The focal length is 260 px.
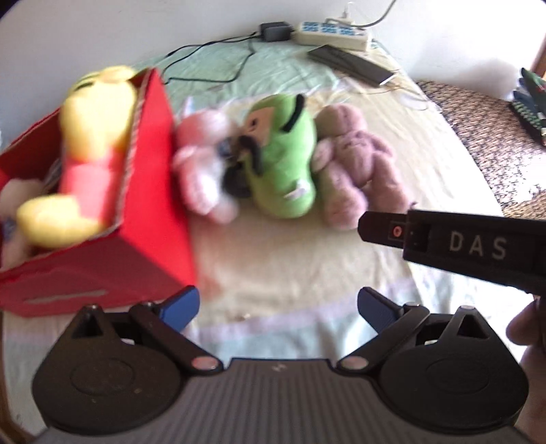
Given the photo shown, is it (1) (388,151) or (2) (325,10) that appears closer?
(1) (388,151)

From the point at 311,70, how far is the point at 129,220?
0.418 meters

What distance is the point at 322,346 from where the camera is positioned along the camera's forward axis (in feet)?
0.661

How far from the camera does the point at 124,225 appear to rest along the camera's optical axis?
0.115 meters

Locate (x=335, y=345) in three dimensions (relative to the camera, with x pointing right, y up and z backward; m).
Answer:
(0.047, -0.103, -0.201)

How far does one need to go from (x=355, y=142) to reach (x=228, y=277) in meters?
0.189

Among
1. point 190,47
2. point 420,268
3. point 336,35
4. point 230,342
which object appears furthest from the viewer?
point 190,47

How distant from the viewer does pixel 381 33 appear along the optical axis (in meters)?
0.519

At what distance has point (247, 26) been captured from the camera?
0.473 metres

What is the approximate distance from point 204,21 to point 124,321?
0.646 metres

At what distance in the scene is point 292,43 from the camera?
46.2 centimetres

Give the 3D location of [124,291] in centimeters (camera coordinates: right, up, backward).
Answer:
(-13.1, -5.3, -17.6)

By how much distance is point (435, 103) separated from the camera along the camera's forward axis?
56.4cm

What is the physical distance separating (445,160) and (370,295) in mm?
296

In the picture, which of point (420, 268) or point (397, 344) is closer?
point (397, 344)

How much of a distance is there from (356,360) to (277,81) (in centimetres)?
42.6

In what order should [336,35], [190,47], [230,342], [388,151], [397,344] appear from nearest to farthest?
[397,344] < [230,342] < [388,151] < [336,35] < [190,47]

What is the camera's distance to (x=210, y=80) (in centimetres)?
40.0

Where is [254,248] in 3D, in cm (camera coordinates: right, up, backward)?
(-2.6, -2.1, -24.5)

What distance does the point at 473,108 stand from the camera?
578 millimetres

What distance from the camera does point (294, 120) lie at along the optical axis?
0.215m

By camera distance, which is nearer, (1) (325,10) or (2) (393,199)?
(2) (393,199)

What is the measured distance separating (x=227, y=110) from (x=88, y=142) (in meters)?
0.262
